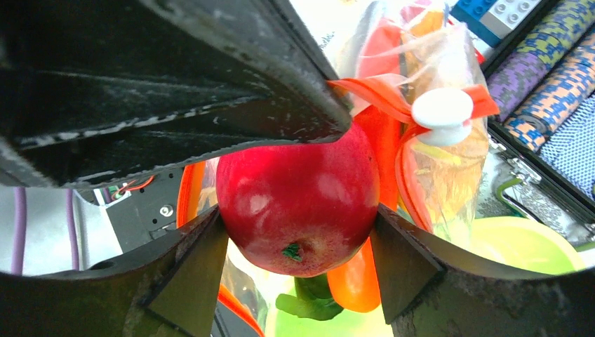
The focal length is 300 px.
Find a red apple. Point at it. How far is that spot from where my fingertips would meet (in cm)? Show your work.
Where the fingertips would meet: at (298, 209), depth ~ 14.9 cm
Red apple: at (298, 192), depth ~ 10.3 cm
Forward = object depth - fingertip depth = 10.3 - 14.9 = -4.6 cm
Right of the fingertips ~ 0.0 cm
Down from the fingertips ~ -1.1 cm
Straight-line distance = sqrt(forward**2 + right**2 + down**2) = sqrt((-4.6)**2 + 0.0**2 + (-1.1)**2) = 4.7 cm
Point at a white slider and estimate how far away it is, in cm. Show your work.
Location: (443, 107)
Opposite edges: (442, 88), (442, 146)
Apparent size = 146 - 88 = 58 px
Real size ~ 1.7 cm
Distance from the camera = focal length * real size / apparent size = 300 * 1.7 / 58 = 8.8 cm
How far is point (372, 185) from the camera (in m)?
0.116
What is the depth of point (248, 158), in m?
0.107
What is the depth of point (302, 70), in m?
0.065
